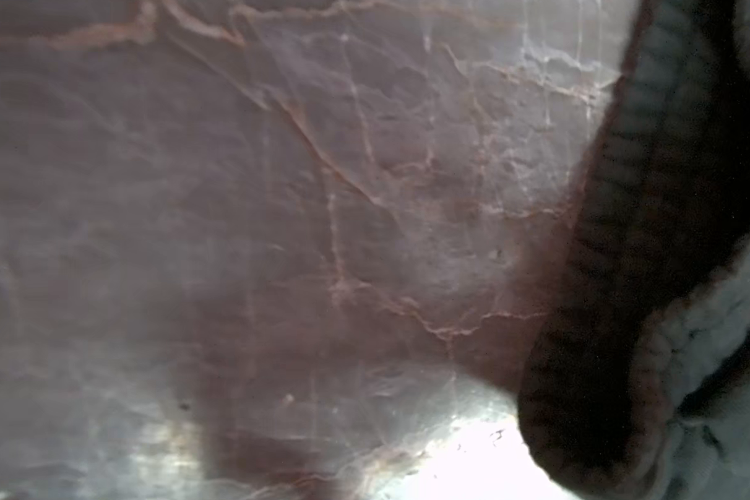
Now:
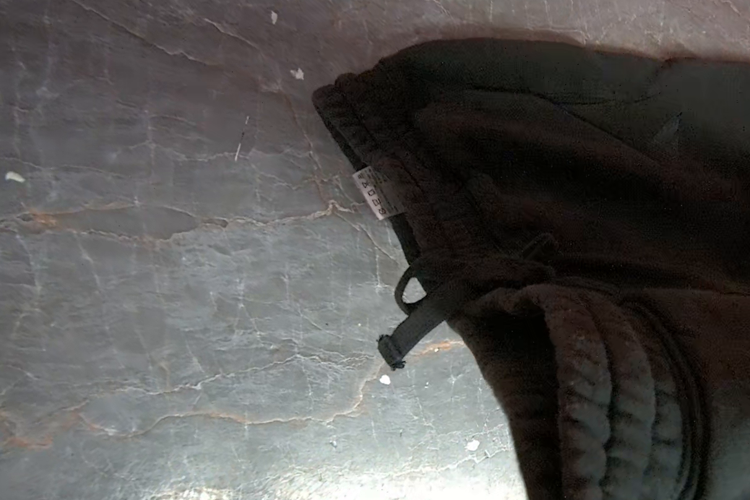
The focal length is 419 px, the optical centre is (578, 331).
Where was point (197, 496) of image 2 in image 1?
out of view
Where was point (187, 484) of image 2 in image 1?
out of view
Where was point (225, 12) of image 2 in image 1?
out of view
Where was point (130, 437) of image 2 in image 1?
out of view
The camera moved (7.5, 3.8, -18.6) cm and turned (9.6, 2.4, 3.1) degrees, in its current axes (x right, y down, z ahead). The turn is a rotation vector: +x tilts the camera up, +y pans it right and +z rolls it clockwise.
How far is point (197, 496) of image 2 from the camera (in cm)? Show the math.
Match in image 1: out of view, so can't triangulate
Depth by eye ~ 23.9 cm
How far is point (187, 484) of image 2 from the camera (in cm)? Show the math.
Match in image 1: out of view, so can't triangulate
Depth by eye ~ 23.7 cm
